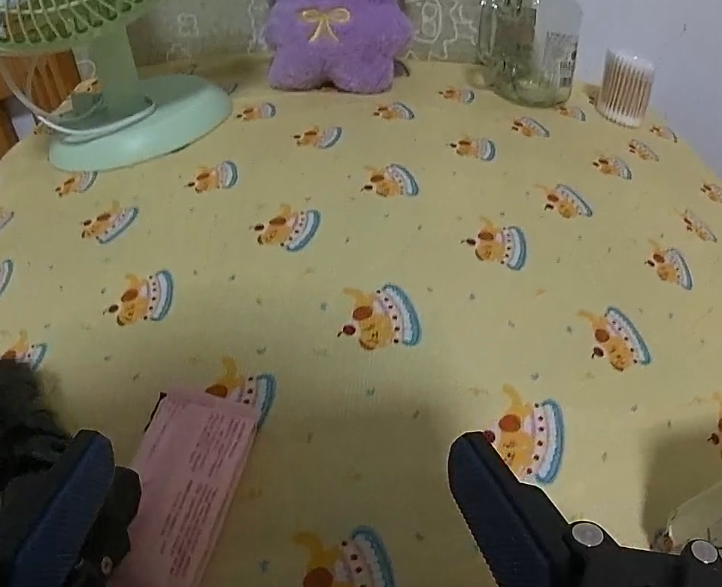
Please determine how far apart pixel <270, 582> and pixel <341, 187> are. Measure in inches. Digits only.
8.8

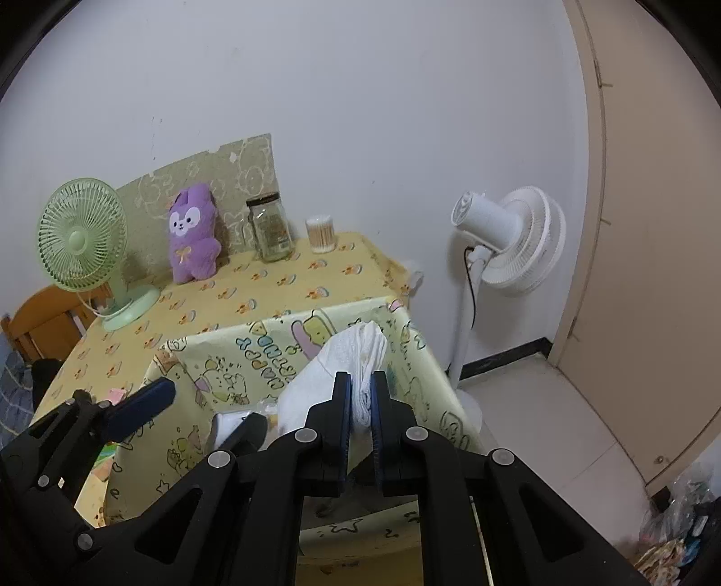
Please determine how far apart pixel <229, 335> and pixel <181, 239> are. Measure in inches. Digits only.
18.1

